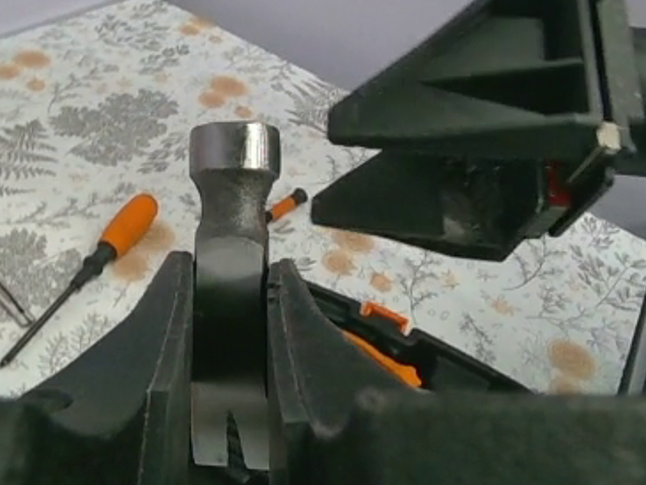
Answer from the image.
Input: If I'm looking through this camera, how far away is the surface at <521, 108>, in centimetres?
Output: It's about 22.5 centimetres away.
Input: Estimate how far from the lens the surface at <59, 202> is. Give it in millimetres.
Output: 557 millimetres, roughly.
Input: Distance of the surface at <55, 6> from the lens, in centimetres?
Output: 80.2 centimetres or so.
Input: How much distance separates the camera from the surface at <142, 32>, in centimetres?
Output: Its depth is about 82.4 centimetres.
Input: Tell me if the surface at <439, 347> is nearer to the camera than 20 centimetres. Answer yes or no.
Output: No.
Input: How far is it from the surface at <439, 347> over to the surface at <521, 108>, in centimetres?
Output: ~30.8 centimetres
